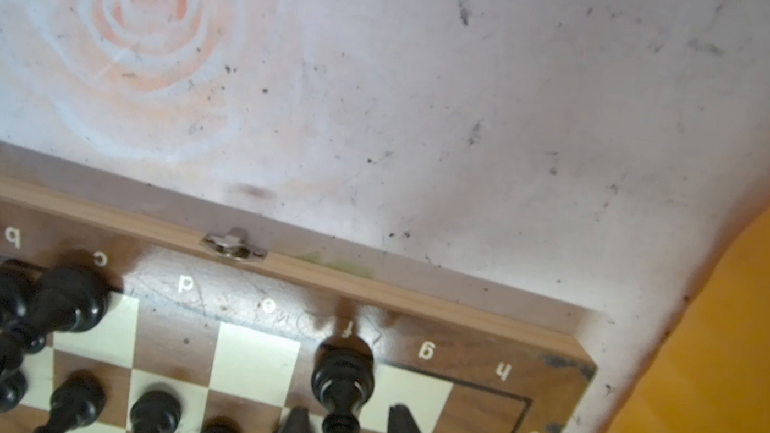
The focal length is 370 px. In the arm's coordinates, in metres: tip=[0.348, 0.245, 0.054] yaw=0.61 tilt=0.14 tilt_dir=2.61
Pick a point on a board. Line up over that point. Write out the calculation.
Board: at (265, 307)
Going straight down, the gripper lands at: (344, 418)
Gap right in the picture ≈ -0.026 m
Gap up in the picture ≈ 0.017 m
Picture right, in the arm's axes = (cos(yaw), sin(yaw)) = (cos(0.61), sin(0.61)) = (0.820, 0.573)
Picture up, in the arm's axes = (-sin(yaw), cos(yaw)) = (-0.573, 0.820)
Move = gap right · picture right + gap up · picture up = -0.026 · (0.820, 0.573) + 0.017 · (-0.573, 0.820) = (-0.031, -0.001) m
New position = tip + move = (0.348, 0.245) + (-0.031, -0.001) = (0.317, 0.244) m
Distance to move = √((-0.031)² + (-0.001)²) = 0.031 m
Lined up before the move (within 0.02 m)? 0.031 ≥ 0.02, so no
